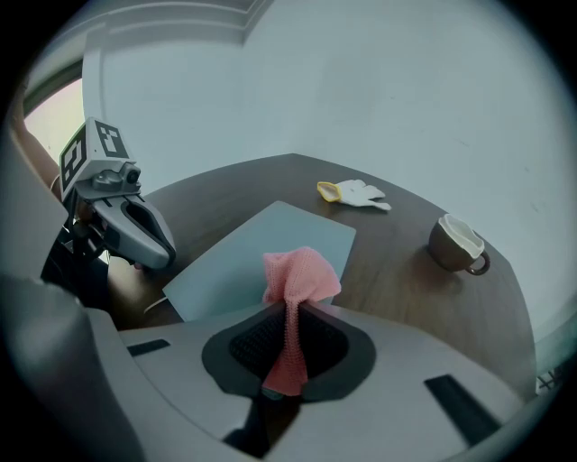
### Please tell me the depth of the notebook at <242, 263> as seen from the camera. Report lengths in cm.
about 15.2 cm

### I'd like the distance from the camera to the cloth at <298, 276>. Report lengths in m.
about 0.113 m

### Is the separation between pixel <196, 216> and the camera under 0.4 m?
yes

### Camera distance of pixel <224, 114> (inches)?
about 16.3 in

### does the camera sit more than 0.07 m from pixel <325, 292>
yes

